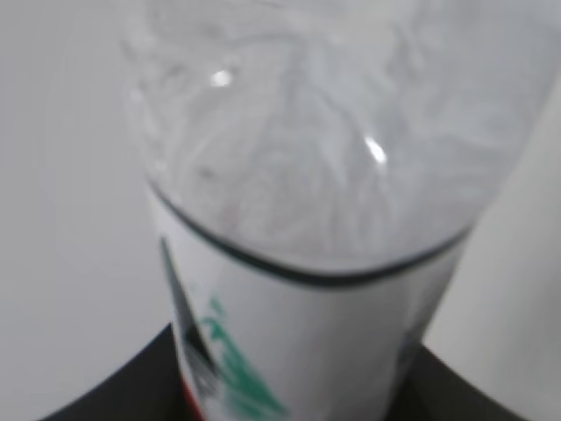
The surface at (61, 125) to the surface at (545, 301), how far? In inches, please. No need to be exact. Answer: 14 in
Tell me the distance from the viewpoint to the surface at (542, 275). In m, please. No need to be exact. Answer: 0.22 m
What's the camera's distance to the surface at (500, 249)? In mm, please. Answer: 252 mm
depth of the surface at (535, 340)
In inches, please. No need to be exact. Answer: 9 in
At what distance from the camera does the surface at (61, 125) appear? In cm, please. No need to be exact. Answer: 35 cm
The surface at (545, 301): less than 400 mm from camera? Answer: yep
